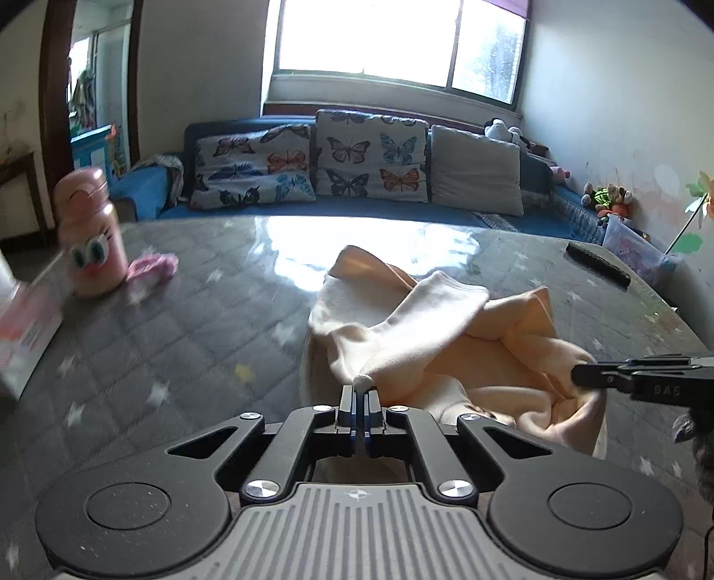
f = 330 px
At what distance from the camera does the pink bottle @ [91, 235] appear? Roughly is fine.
28 centimeters
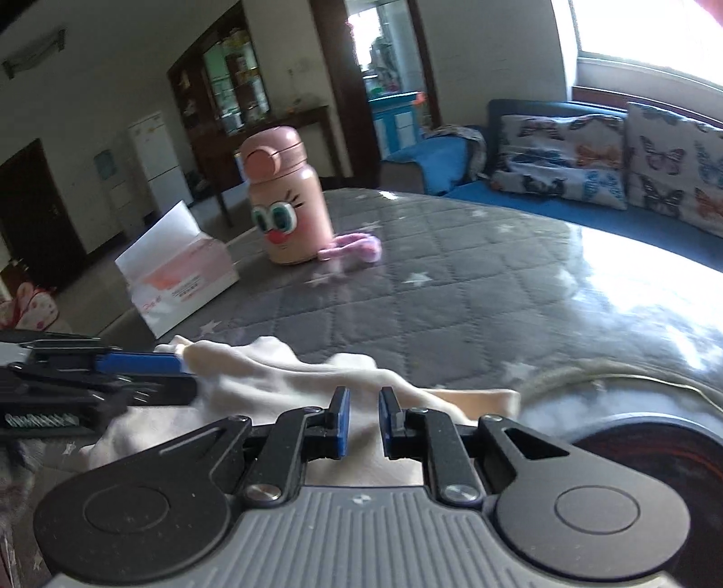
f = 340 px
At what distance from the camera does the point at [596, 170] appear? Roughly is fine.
106 centimeters
